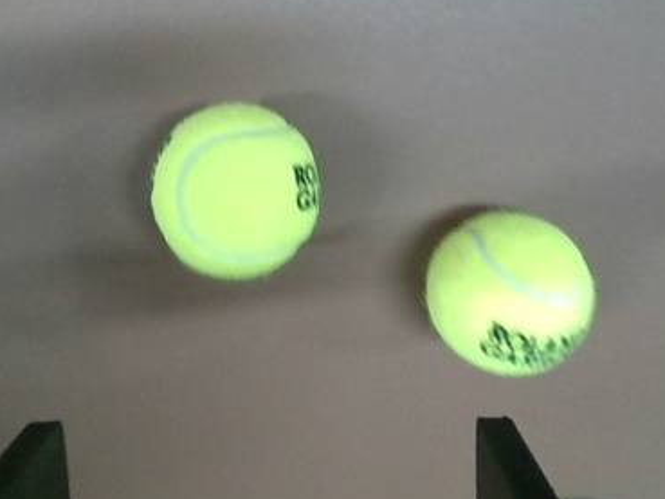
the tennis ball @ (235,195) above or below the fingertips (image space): Above.
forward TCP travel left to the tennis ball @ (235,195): 9.0 centimeters.
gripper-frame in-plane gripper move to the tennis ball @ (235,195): Left: 1.8 centimeters; up: 4.4 centimeters.
